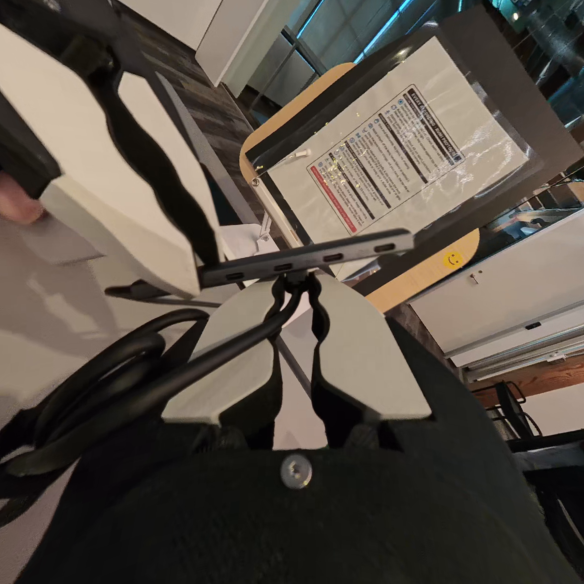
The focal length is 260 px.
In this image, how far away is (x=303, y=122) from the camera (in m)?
0.389

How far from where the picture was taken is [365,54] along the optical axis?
174.60 inches

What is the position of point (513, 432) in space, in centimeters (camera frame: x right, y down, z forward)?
(336.8, 212.8, 392.3)

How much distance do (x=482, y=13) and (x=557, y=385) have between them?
2.908 metres

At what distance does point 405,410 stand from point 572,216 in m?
4.136

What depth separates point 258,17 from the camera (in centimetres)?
255.6

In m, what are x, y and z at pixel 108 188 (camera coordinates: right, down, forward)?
(-0.057, -0.032, 0.083)

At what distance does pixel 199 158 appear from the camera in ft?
1.888

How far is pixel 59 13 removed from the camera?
0.285ft

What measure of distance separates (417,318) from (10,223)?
4135mm

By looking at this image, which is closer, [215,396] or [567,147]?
[215,396]

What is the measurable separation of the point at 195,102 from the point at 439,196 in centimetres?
270.0

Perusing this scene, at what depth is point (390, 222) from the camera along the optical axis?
371 mm

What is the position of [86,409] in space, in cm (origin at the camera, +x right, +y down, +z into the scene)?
(-5.2, 3.0, 6.9)

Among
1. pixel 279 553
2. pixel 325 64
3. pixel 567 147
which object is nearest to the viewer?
pixel 279 553

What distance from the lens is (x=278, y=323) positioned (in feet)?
0.308

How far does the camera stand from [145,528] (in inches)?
1.75

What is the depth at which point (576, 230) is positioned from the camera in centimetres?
281.0

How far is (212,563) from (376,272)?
374 mm

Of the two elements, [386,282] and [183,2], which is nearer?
[386,282]

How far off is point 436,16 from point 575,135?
3186 mm

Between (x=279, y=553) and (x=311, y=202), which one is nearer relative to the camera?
(x=279, y=553)

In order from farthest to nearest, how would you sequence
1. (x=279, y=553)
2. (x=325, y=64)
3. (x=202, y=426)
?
(x=325, y=64)
(x=202, y=426)
(x=279, y=553)
